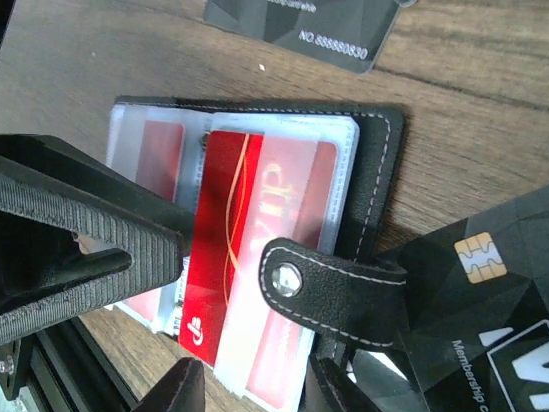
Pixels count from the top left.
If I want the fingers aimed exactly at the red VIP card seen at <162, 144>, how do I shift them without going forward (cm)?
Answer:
3.8 cm left; 3.9 cm up
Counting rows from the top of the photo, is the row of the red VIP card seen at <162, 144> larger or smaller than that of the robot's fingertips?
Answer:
Smaller
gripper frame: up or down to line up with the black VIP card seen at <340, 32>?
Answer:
Up
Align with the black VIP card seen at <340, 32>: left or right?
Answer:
Right
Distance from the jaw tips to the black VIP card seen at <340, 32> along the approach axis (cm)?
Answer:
Approximately 6.4 cm
